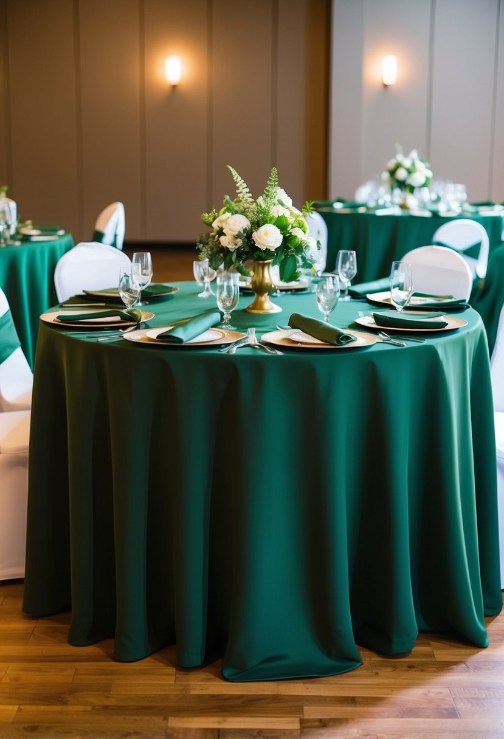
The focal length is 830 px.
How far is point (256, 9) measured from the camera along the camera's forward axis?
10.6 meters

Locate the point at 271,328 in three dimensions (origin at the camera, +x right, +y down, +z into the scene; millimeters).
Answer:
(59, -125, 2529)

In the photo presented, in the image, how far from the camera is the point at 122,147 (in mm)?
11133

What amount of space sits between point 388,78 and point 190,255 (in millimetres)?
3365

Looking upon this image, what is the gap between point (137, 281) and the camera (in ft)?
8.64

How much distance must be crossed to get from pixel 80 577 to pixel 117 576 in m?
0.15

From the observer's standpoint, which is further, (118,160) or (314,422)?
(118,160)

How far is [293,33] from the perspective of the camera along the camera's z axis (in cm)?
1064

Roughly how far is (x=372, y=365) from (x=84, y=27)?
393 inches

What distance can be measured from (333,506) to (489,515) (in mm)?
684

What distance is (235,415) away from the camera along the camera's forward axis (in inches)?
83.1

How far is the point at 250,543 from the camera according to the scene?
2145mm

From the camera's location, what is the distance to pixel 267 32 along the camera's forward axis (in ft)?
35.1

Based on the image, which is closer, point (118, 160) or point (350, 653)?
point (350, 653)

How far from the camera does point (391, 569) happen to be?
7.41ft

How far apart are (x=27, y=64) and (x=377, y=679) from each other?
10.5 m

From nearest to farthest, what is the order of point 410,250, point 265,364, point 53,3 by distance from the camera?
point 265,364, point 410,250, point 53,3

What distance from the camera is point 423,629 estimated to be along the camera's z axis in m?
2.48

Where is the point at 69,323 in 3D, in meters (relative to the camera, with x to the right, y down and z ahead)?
(-0.55, -0.14, 2.49)

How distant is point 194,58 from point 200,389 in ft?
31.7

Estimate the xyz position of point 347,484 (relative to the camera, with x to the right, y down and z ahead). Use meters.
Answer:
(0.26, 0.31, 2.23)

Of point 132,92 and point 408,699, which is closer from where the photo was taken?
point 408,699

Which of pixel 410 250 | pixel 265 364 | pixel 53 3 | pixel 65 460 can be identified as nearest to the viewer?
pixel 265 364
